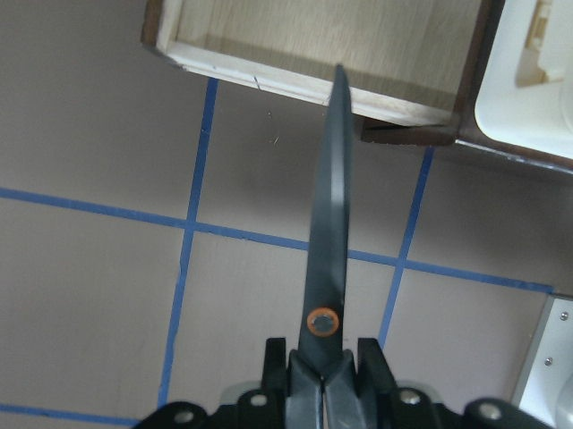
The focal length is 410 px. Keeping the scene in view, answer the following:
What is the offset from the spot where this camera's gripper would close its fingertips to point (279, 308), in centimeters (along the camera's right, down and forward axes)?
(-2.4, 4.9, 30.8)

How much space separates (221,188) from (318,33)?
19.4cm

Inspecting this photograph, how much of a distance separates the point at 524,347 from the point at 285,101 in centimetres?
41.8

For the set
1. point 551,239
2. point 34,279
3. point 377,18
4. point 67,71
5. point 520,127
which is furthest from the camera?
point 551,239

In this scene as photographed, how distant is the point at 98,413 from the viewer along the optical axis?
473mm

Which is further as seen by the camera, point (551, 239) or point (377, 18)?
point (551, 239)

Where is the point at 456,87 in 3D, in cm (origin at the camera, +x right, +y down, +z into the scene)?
(12.3, -9.4, 30.7)

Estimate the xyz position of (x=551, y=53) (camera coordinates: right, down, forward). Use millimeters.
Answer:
(118, -73, 186)

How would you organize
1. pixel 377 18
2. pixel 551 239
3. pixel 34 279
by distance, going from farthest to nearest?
pixel 551 239 → pixel 34 279 → pixel 377 18

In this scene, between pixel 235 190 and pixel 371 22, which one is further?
pixel 235 190

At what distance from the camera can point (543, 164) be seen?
24.2 centimetres

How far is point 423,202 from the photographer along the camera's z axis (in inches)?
18.13

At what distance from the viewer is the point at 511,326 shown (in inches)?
19.88

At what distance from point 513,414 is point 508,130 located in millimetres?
154

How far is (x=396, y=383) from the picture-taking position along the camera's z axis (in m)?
0.123

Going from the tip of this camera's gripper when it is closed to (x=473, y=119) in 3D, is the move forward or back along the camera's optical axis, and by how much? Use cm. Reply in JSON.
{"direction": "forward", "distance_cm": 6.9}

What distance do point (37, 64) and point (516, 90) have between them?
40.8cm

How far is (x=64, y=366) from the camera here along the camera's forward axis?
457mm

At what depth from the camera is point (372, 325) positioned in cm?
48.5

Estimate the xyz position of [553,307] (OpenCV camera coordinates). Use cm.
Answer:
(31.8, 11.3, 49.8)

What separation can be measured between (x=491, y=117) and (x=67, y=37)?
379 millimetres

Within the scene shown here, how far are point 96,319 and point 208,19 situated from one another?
335 mm

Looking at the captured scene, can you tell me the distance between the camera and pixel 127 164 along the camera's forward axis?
42.0cm

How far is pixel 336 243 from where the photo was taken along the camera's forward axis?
0.141 m

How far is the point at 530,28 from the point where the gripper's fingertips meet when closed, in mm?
186

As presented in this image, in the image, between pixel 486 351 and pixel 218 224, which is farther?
pixel 486 351

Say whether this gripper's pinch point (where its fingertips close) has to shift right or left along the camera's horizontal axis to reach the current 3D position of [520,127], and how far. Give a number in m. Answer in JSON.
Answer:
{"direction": "right", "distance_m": 0.101}
